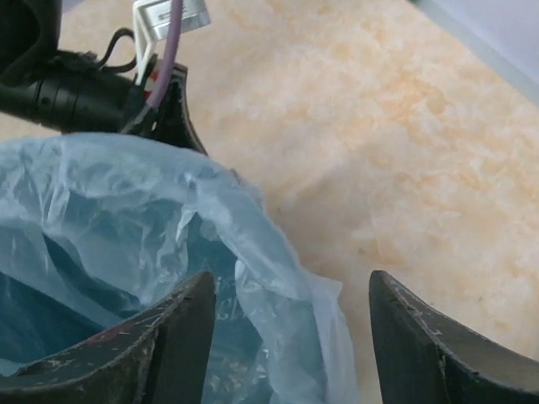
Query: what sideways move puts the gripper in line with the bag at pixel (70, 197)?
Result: Left by 111 mm
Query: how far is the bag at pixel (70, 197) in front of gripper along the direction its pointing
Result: 72 mm
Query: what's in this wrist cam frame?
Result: A translucent blue plastic bag sits open on a beige mottled surface, with black hardware and some wires behind it and two dark gripper fingers in front.
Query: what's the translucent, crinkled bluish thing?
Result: It's an open plastic bag.
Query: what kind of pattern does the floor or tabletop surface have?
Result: It has a mottled, marble-like pattern in cream and orange-tan.
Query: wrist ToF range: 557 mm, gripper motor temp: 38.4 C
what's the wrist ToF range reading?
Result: The wrist ToF reads 557 mm.
